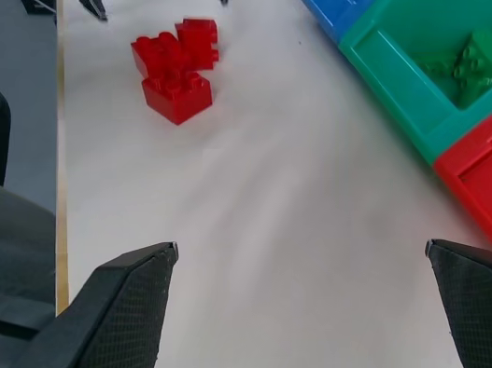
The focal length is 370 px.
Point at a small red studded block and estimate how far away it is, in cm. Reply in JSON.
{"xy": [176, 95], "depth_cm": 22.5}
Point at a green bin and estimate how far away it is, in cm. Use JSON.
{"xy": [428, 98], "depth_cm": 21.2}
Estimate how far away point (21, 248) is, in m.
0.387
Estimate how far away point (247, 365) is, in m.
0.158
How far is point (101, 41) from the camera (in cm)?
28.7
